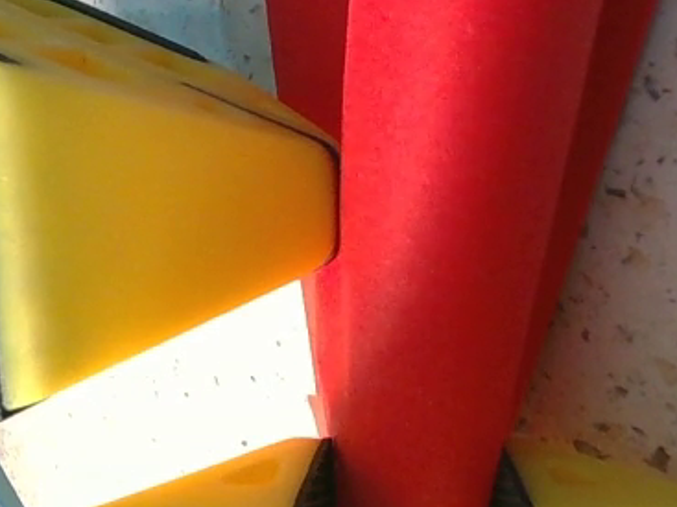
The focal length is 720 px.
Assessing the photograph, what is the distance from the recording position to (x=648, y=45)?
70mm

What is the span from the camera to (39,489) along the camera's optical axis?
34.4cm

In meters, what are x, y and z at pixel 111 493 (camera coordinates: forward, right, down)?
(0.258, -0.077, 0.081)

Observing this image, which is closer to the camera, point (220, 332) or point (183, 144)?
point (183, 144)

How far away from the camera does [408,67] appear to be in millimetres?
61

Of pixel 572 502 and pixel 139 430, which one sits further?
pixel 139 430

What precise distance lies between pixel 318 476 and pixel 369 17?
5.0cm

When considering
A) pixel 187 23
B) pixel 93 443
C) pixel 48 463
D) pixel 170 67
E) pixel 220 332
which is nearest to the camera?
pixel 170 67

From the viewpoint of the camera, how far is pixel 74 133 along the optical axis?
0.230 ft

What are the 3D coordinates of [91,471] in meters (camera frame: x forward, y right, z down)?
(0.271, -0.088, 0.078)

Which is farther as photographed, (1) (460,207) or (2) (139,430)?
(2) (139,430)

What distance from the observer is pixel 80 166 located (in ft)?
0.23

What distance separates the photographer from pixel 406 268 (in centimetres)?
6.8

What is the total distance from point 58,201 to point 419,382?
0.129ft

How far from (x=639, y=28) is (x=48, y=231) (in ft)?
0.20

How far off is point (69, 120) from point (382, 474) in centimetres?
4.9

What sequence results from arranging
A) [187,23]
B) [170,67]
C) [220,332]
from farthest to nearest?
[220,332] > [187,23] > [170,67]

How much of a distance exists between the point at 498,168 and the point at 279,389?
0.10 metres

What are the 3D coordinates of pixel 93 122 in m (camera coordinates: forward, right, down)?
(0.071, -0.024, -0.013)

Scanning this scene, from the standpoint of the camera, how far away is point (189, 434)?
0.19m

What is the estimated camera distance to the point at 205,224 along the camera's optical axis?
0.08 meters

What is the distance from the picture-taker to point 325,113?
0.342 feet
